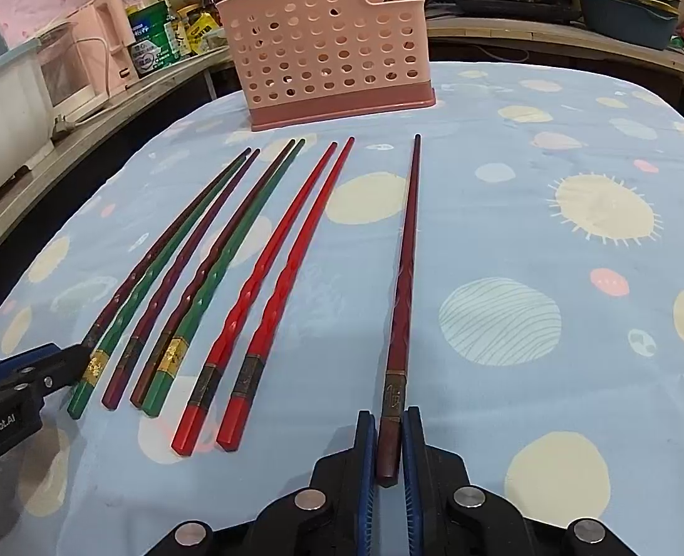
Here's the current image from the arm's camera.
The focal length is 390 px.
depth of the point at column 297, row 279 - 0.190 m.
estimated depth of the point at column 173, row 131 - 0.476 m.
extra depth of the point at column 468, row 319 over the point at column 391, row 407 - 0.022 m.
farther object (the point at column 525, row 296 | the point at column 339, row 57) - The point at column 339, row 57.
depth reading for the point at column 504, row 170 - 0.226 m.
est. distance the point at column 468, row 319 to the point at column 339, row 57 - 0.280 m.
